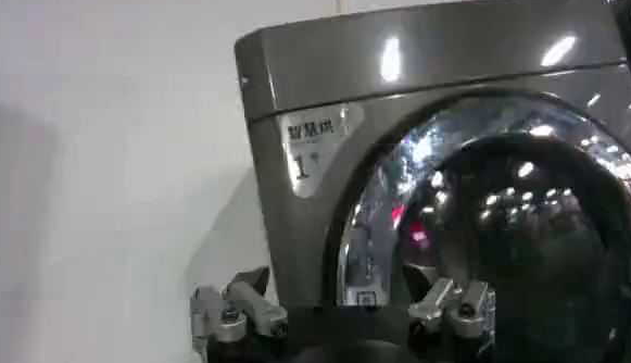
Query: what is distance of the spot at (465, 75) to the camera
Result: 0.585 metres.
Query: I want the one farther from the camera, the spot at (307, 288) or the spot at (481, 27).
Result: The spot at (481, 27).
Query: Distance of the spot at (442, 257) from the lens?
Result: 0.558 metres.
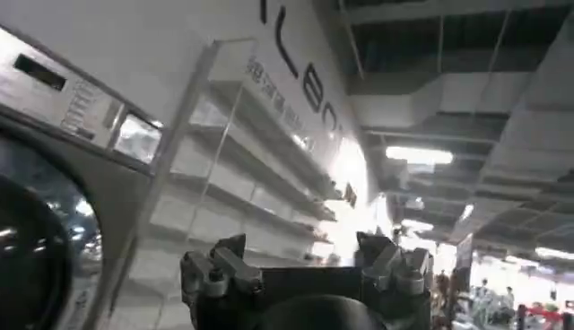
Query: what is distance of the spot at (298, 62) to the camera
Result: 3.087 metres.
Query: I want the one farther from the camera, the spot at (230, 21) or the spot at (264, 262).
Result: The spot at (264, 262).
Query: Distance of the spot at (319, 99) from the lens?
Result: 3.675 metres.
